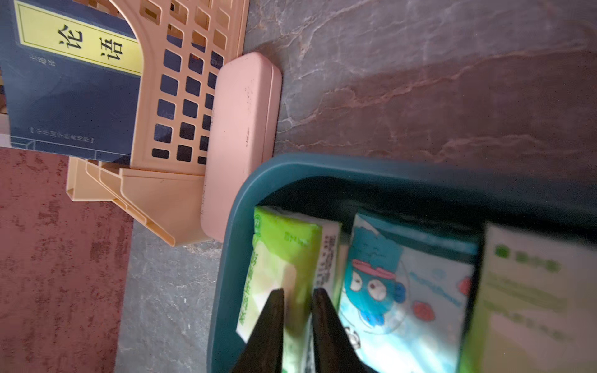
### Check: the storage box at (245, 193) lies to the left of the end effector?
yes

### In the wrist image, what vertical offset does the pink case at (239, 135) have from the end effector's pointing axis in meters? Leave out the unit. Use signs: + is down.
-0.040

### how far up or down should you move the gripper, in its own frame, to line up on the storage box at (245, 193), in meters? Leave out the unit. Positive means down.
-0.029

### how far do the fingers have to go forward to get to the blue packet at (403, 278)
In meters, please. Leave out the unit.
0.006

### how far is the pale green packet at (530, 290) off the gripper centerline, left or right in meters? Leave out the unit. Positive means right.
+0.082

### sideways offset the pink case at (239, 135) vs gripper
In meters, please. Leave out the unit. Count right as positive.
-0.050

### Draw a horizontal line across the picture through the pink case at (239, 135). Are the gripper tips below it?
yes

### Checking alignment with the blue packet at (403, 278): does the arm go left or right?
right

